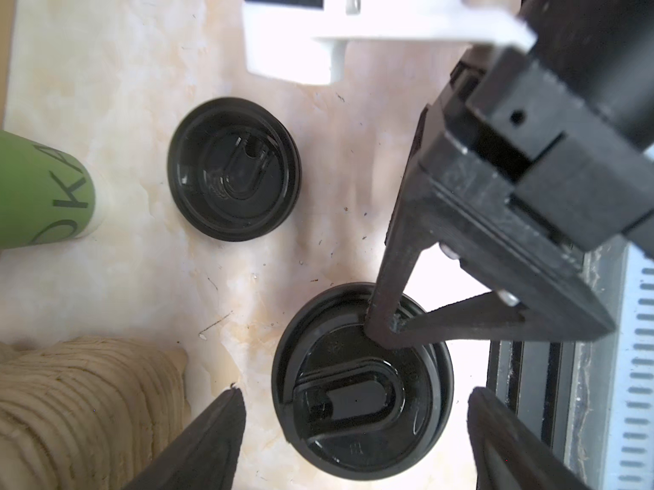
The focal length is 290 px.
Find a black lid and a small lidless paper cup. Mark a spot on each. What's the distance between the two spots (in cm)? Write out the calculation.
Black lid: at (232, 152), depth ≈ 21.3 cm
Small lidless paper cup: at (19, 194), depth ≈ 17.1 cm
Gap in the image plane ≈ 11.6 cm
Depth gap = 21.3 − 17.1 = 4.2 cm
Total distance = √(gap in the image plane² + depth gap²) = √(11.6² + 4.2²) = 12.3 cm
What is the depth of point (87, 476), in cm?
13.1
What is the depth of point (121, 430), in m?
0.150
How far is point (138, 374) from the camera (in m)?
0.173
